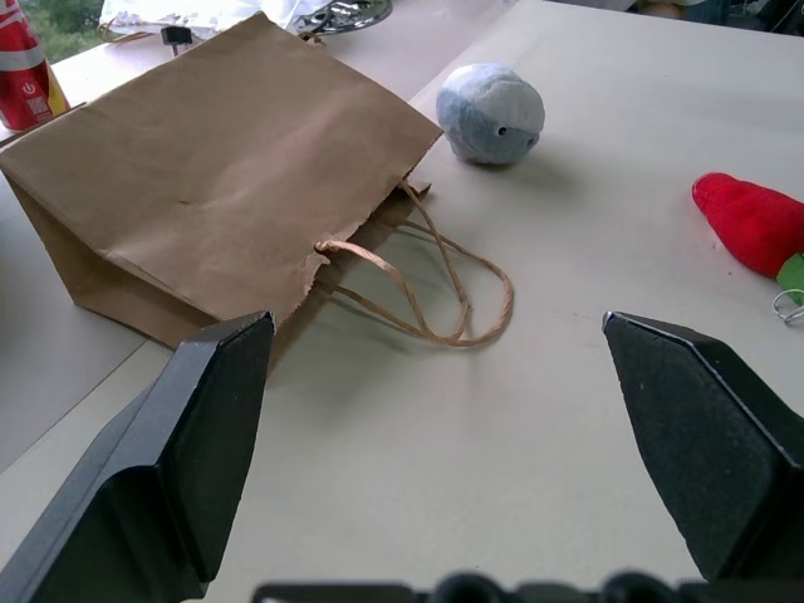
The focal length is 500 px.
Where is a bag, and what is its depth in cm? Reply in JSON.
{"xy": [212, 177], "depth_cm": 26.6}
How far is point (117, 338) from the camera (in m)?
0.277
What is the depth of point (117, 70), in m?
0.510
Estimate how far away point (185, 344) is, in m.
0.078
